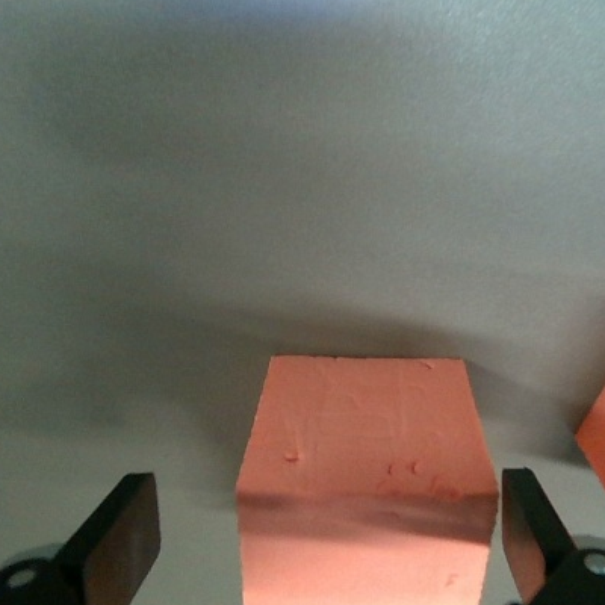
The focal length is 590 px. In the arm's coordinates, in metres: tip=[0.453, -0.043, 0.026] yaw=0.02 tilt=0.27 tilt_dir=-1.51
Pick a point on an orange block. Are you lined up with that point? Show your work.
Orange block: at (362, 484)
Spot straight below the gripper: (330, 479)
Offset right in the image ≈ 0.009 m
Offset up in the image ≈ 0.017 m
Image right, in the arm's axes = (cos(yaw), sin(yaw)) = (cos(0.02), sin(0.02)) = (1.000, 0.020)
Image up, in the arm's axes = (-sin(yaw), cos(yaw)) = (-0.020, 1.000)
Move = offset right · image right + offset up · image up = 0.009 · (1.000, 0.020) + 0.017 · (-0.020, 1.000) = (0.009, 0.017) m
Goal = tip + move = (0.453, -0.043) + (0.009, 0.017) = (0.462, -0.026) m
Distance to move = √(0.009² + 0.017²) = 0.019 m
Lined up (within 0.02 m)? 0.019 < 0.02, so yes
